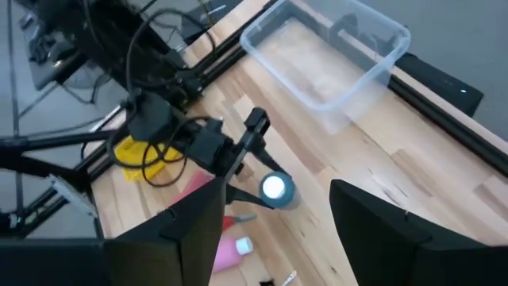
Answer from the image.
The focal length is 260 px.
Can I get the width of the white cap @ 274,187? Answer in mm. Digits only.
32
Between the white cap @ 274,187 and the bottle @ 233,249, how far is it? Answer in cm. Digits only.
18.8
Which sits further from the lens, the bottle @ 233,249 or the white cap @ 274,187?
bottle
